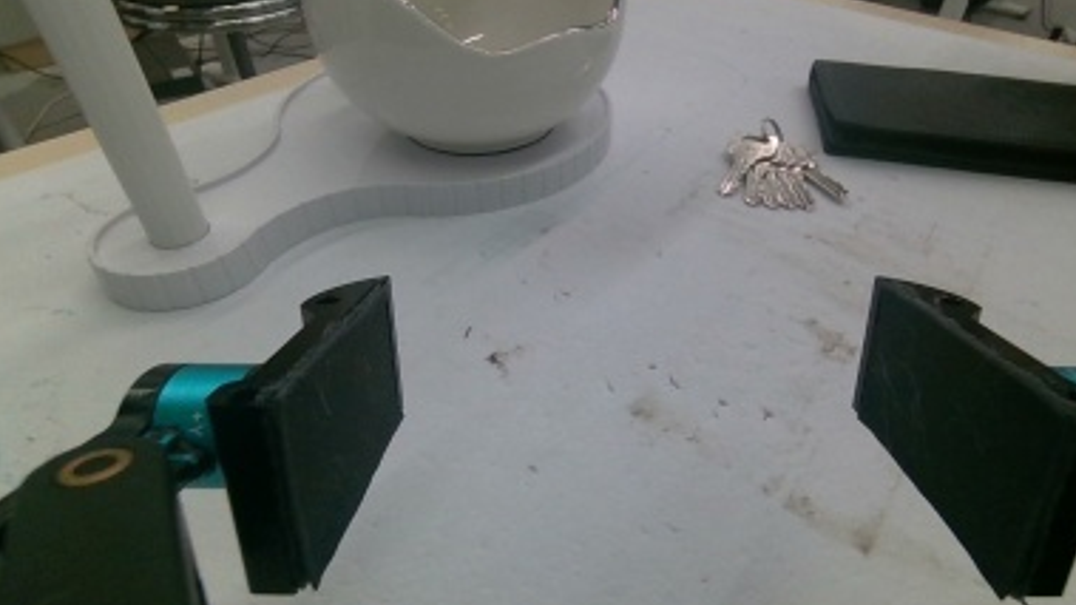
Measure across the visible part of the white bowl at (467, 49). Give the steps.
True size ≈ 11.7 cm
Edges: (322, 59), (611, 59)
Apparent size = 611 - 322 = 289 px
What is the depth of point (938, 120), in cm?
31.5
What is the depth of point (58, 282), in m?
0.22
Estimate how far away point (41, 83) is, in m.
1.79
